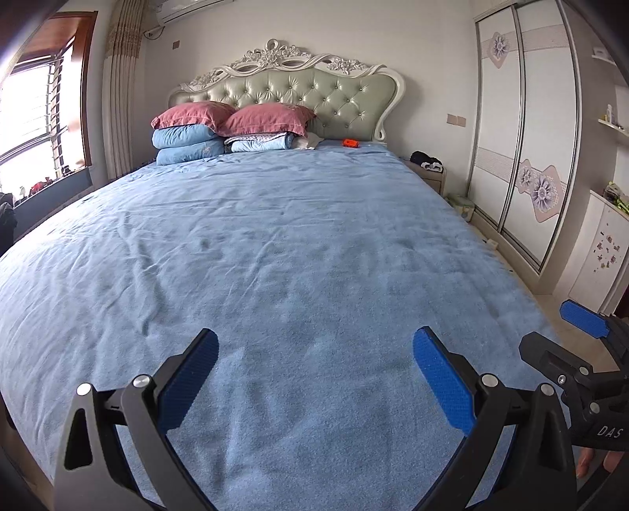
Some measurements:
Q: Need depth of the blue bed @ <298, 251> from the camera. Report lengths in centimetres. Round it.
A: The estimated depth of the blue bed @ <298, 251> from the camera is 36 centimetres.
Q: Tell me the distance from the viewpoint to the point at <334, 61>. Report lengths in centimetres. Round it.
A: The distance from the camera to the point at <334, 61> is 143 centimetres.
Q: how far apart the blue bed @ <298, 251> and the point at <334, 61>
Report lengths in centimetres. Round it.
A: The straight-line distance between the blue bed @ <298, 251> and the point at <334, 61> is 191 centimetres.
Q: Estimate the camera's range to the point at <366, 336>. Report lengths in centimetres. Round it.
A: The point at <366, 336> is at a depth of 22 centimetres.
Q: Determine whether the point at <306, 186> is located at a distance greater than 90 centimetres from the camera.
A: no
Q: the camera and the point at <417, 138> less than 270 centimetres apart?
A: yes
